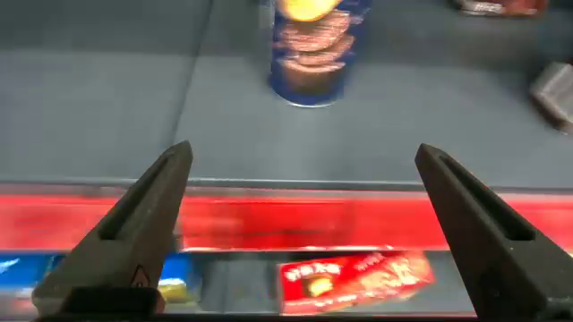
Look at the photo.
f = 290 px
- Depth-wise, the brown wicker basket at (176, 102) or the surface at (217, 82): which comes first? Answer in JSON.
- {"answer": null}
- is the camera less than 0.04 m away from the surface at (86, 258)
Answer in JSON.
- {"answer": false}
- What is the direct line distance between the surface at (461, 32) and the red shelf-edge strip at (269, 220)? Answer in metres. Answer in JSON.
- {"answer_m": 0.286}
